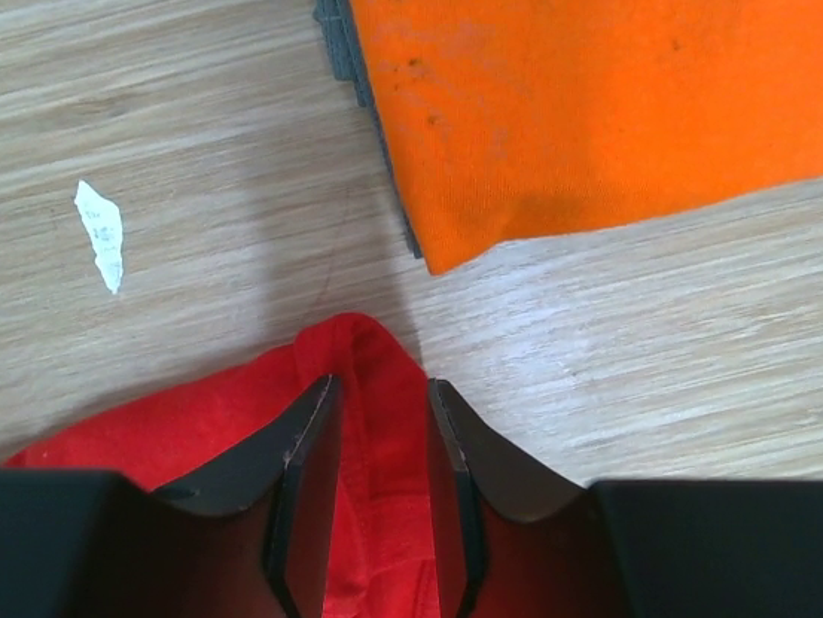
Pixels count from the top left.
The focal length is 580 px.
Suppose the image is mirrored across its vertical midline. Is the orange t-shirt at (555, 99) then left or right of centre?
left

Which way, right or left, should the orange t-shirt at (555, 99) be pushed, as seen from the camera, to bring it to the middle of the picture?
left

